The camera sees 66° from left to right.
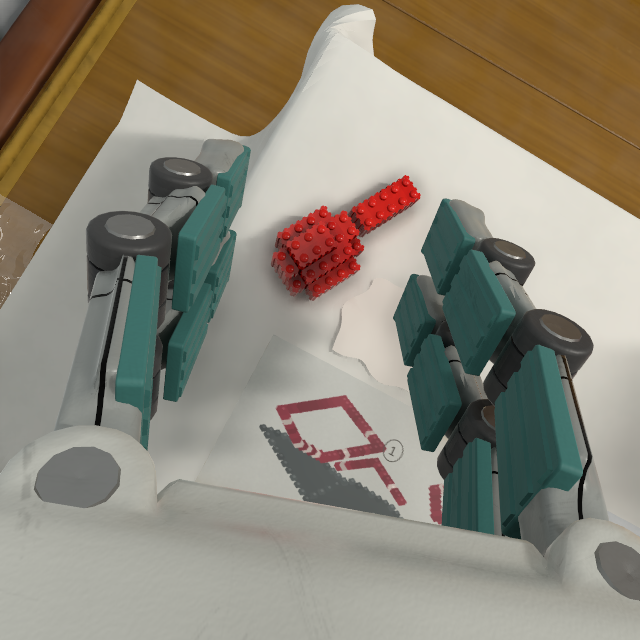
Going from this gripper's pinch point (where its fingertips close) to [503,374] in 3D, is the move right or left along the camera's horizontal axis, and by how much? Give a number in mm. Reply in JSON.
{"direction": "right", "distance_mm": 37}

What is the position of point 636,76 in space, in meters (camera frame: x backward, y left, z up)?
(-0.582, -0.373, 0.287)

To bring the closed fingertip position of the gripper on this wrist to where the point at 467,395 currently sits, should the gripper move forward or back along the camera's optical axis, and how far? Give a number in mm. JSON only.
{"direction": "back", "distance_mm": 21}

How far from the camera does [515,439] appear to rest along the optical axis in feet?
0.288

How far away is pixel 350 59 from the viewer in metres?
0.227

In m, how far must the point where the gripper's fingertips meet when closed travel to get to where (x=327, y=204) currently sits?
0.079

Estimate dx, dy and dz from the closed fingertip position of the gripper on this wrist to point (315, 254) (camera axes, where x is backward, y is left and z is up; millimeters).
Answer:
(-45, 4, 10)

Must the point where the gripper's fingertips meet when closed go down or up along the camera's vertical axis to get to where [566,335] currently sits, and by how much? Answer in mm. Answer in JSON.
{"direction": "down", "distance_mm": 18}

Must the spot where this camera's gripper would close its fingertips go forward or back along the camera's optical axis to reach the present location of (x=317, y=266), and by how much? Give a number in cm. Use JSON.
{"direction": "forward", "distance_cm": 5.0}

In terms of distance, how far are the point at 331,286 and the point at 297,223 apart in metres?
0.029

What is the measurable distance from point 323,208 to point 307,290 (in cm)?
3.4

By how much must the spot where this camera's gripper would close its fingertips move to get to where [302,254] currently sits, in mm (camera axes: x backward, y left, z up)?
(-42, 9, 10)

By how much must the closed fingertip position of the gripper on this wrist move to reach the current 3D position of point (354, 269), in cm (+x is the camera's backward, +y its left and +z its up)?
(-5.7, -1.2, 0.6)

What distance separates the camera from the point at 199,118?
50.0 centimetres

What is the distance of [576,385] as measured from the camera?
8.96 inches

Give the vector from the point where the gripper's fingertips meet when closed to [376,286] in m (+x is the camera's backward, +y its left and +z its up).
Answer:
(-0.069, -0.022, -0.001)

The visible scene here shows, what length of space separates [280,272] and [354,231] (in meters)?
0.034

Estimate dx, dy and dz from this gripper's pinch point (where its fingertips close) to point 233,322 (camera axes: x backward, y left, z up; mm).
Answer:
(-59, 39, -16)

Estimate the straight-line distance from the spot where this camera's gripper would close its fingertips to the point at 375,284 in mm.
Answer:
72

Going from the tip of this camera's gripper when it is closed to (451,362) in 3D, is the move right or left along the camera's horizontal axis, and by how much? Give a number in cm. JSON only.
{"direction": "right", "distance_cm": 3.3}
